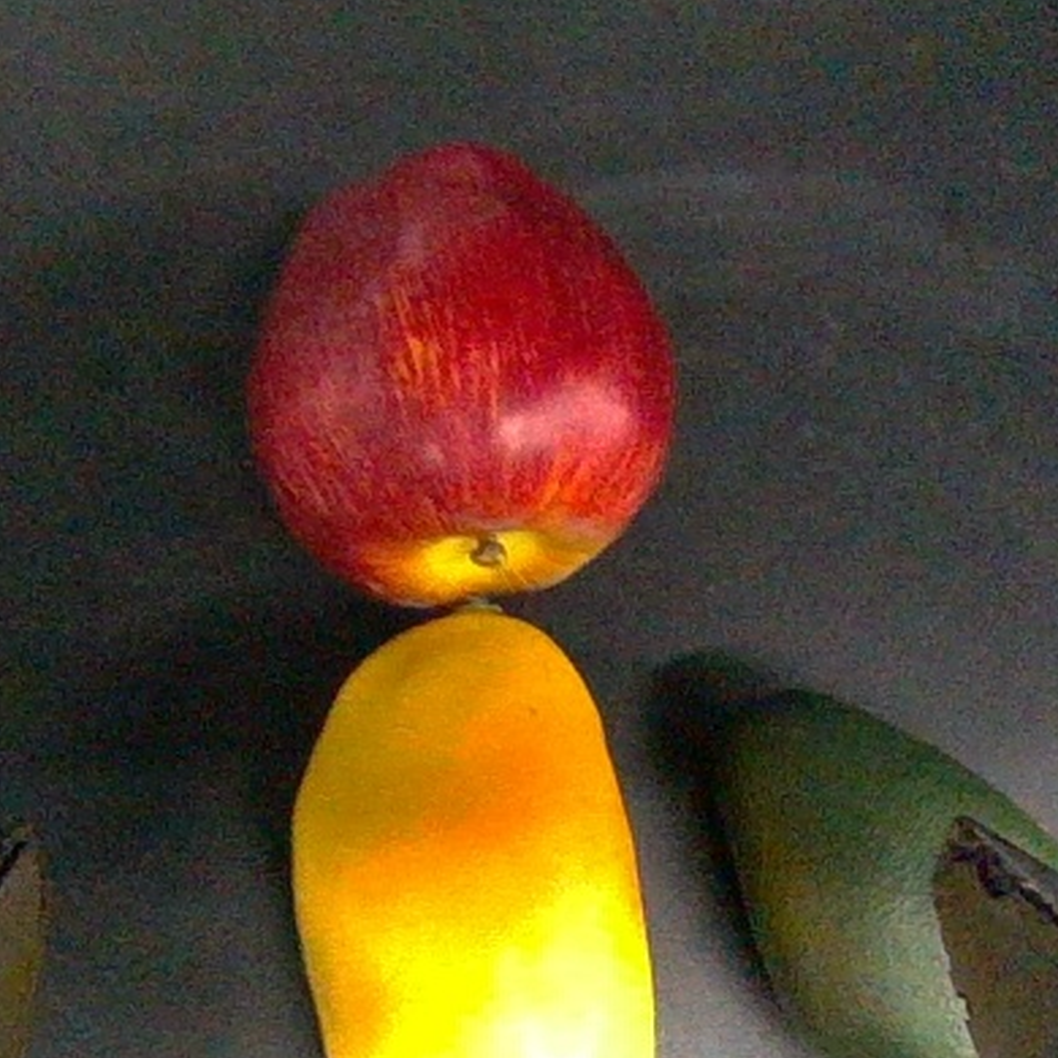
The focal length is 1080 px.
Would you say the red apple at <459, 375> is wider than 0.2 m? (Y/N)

N

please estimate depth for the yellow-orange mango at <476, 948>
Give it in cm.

Its depth is about 16.5 cm.

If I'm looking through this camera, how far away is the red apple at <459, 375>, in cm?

That's 16.9 cm.

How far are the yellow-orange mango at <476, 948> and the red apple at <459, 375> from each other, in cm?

About 8.8 cm, straight-line.

